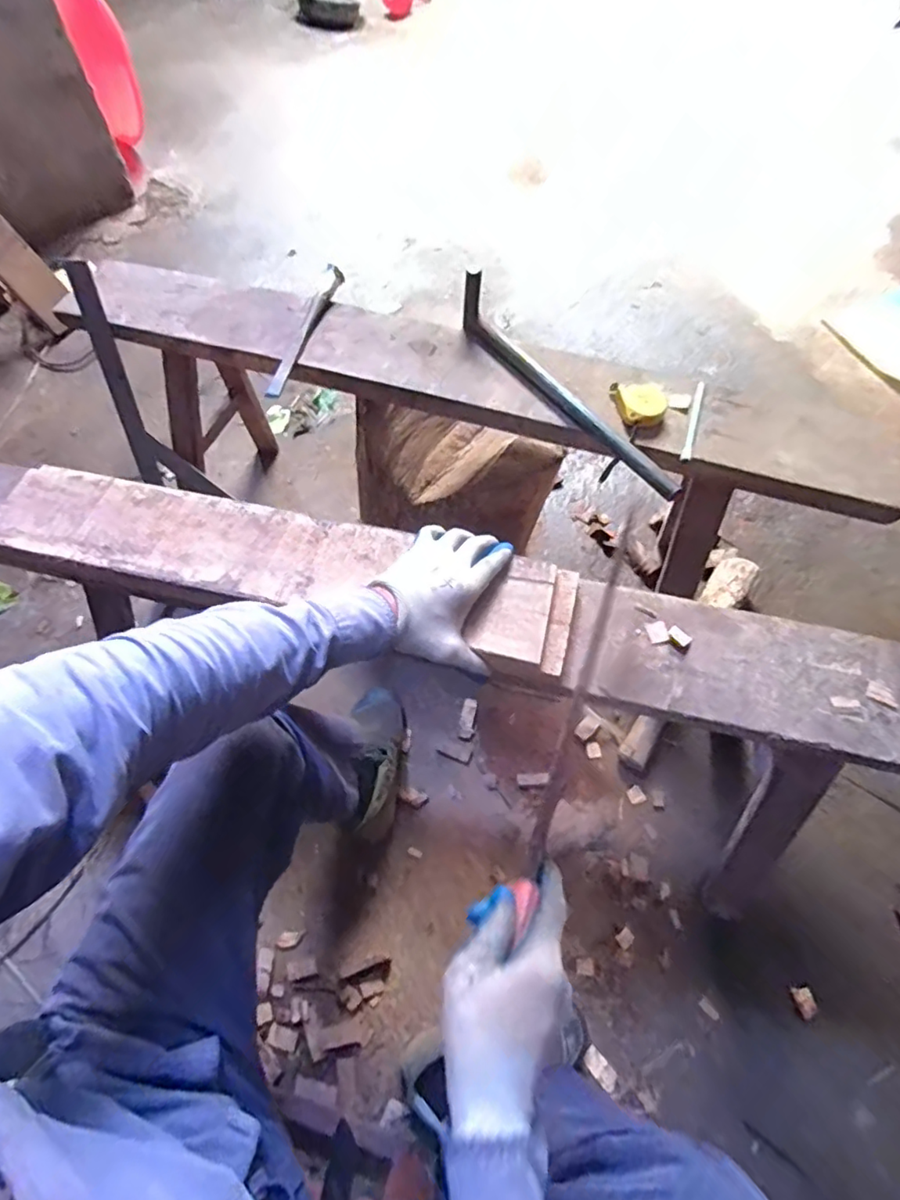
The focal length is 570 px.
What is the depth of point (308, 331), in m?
0.817
